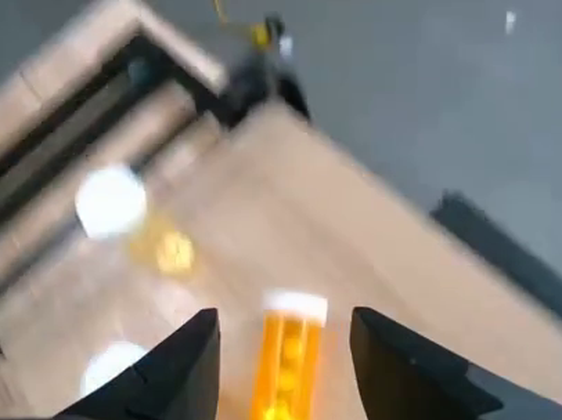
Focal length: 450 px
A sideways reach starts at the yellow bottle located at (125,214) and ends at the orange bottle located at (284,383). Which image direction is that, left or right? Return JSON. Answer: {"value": "right"}
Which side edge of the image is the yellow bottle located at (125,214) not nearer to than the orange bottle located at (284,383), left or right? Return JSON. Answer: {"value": "right"}
